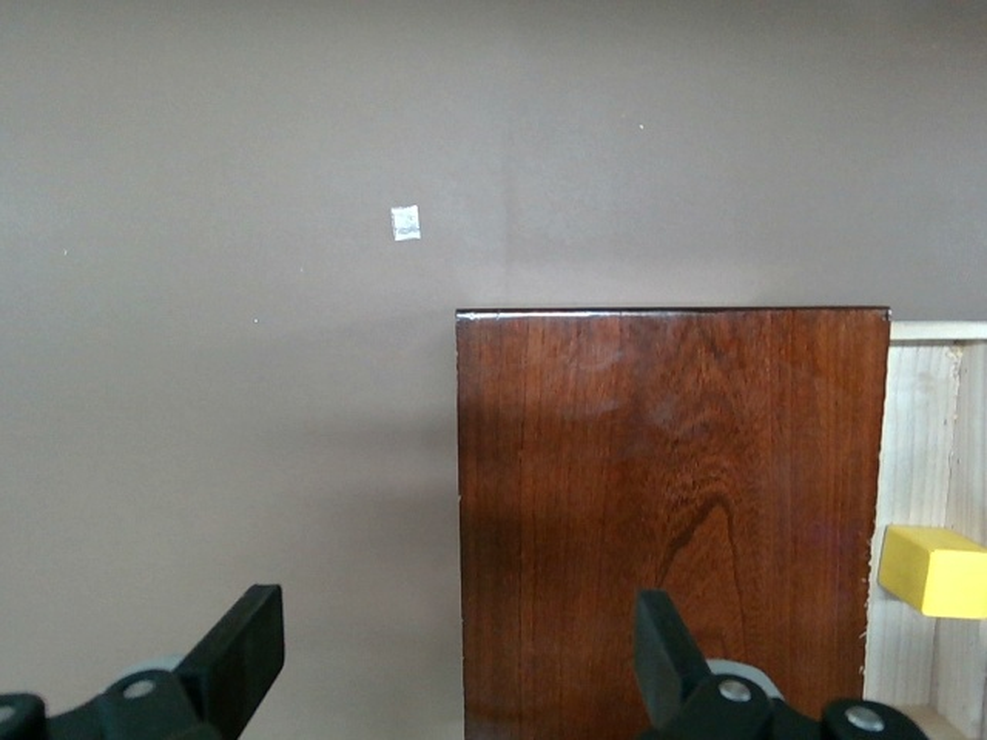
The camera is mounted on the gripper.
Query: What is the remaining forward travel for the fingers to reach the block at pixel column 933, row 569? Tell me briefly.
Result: I'd say 239 mm.
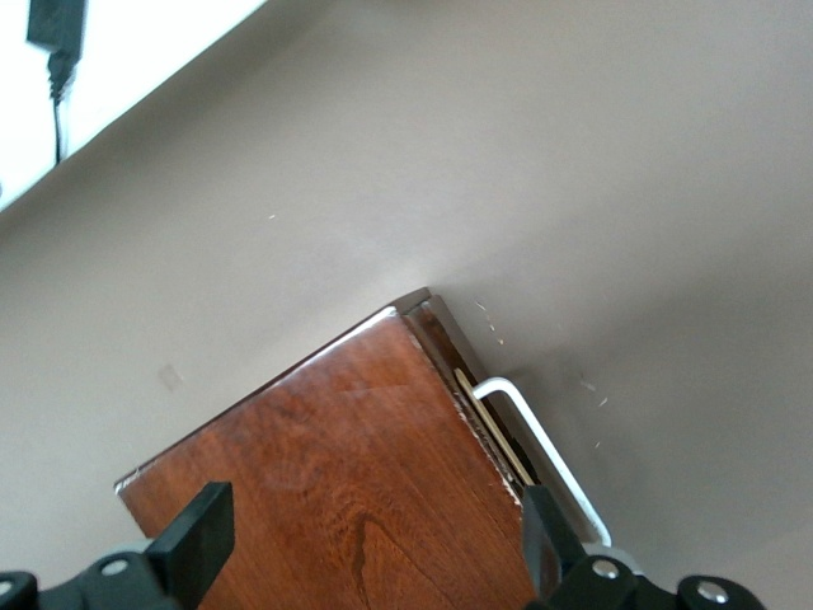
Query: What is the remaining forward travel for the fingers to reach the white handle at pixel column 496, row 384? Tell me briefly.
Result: I'd say 213 mm.
